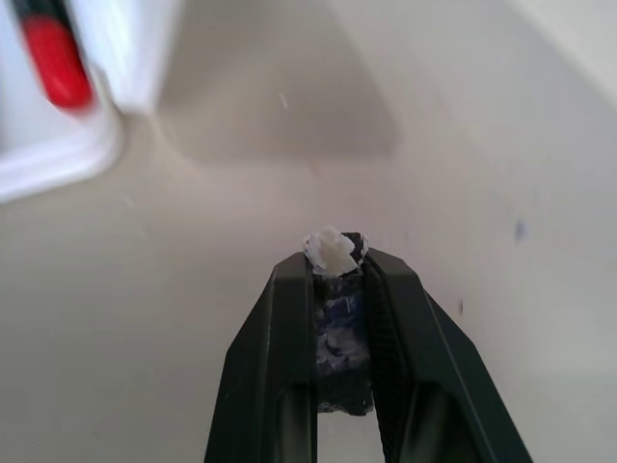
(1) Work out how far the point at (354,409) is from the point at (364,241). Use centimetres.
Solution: 3.7 cm
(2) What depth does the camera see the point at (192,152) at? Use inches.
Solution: 5.6 in
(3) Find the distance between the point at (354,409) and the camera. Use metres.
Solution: 0.081 m
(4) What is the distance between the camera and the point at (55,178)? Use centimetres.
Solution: 12.6 cm
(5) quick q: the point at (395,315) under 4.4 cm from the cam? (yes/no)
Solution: no
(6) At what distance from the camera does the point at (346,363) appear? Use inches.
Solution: 3.1 in
